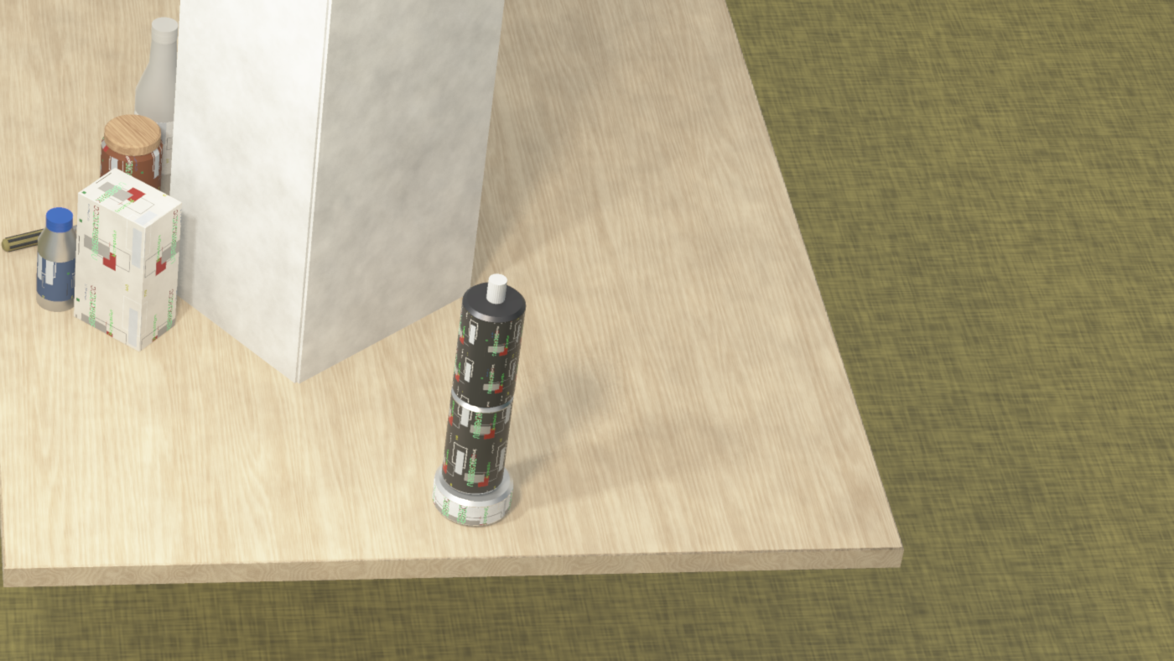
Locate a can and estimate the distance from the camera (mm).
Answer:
(475, 446), 3876 mm

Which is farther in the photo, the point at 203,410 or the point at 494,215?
the point at 494,215

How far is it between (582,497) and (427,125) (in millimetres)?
439

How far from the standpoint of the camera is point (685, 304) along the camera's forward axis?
428.0cm

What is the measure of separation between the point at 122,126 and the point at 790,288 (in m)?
0.80

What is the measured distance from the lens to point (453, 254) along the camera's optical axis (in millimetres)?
4185

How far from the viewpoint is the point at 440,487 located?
3929 mm

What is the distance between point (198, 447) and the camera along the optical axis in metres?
3.99

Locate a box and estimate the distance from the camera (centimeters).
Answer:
(127,258), 403.4 centimeters

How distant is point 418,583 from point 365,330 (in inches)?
30.55

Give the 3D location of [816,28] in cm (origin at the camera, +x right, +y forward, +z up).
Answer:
(37.2, 597.1, 49.0)

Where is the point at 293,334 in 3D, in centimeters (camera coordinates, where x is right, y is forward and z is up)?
(-32.2, 405.2, -0.4)

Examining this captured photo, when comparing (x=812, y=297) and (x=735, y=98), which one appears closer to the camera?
(x=812, y=297)

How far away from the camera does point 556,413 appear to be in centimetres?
409.9

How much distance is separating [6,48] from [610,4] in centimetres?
78.1

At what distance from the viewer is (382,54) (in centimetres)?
388.6

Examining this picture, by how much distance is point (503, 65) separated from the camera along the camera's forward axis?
4.62 meters

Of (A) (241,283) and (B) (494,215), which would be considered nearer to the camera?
(A) (241,283)

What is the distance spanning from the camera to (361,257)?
4.05 metres
